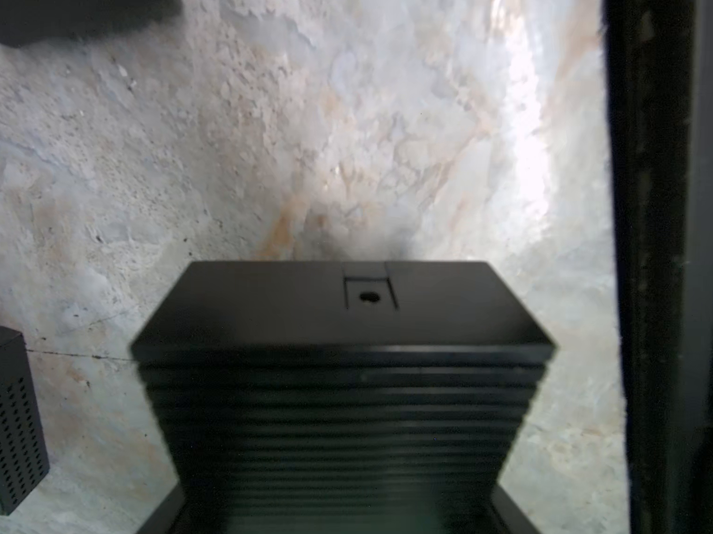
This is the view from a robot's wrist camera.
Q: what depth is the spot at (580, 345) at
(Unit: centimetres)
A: 11.4 centimetres
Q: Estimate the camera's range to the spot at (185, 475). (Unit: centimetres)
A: 5.8 centimetres
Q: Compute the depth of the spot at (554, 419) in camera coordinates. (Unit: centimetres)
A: 12.7 centimetres
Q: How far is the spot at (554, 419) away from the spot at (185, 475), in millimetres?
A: 131 millimetres
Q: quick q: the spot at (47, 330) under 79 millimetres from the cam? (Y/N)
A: N
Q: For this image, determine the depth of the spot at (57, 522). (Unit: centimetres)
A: 19.3 centimetres
